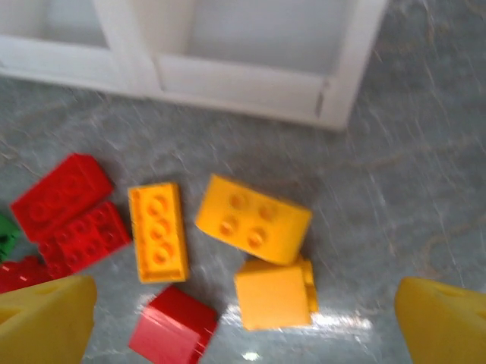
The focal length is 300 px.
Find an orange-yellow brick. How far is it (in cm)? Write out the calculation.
Position in the image: (161, 249)
Edge pixels: (152, 185), (165, 280)
Apparent span = √((165 - 152)² + (280 - 185)²) = 96 px
True span ≈ 6.4 cm
Depth = focal length · true span / apparent span = 300 · 6.4 / 96 = 20.0 cm
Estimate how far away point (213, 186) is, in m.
0.17
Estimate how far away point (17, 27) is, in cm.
20.9
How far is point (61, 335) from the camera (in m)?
0.08
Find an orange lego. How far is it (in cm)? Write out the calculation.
Position in the image: (267, 227)
Edge pixels: (202, 203), (302, 240)
Apparent span = √((302 - 202)² + (240 - 203)²) = 107 px
True span ≈ 5.9 cm
Depth = focal length · true span / apparent span = 300 · 5.9 / 107 = 16.5 cm
